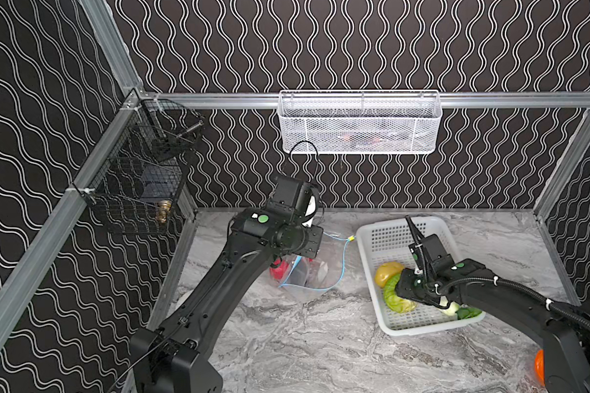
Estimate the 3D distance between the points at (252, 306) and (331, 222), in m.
0.375
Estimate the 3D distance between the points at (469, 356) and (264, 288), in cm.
57.5
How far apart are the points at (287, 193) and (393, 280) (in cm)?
42.3
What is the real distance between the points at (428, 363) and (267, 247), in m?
0.557
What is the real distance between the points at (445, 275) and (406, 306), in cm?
25.3
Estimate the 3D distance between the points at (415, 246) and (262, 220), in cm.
32.2
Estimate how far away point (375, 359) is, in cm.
91.0
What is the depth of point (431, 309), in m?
0.991
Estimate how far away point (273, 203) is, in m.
0.620
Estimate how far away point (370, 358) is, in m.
0.911
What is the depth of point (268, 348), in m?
0.929
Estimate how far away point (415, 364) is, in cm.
90.3
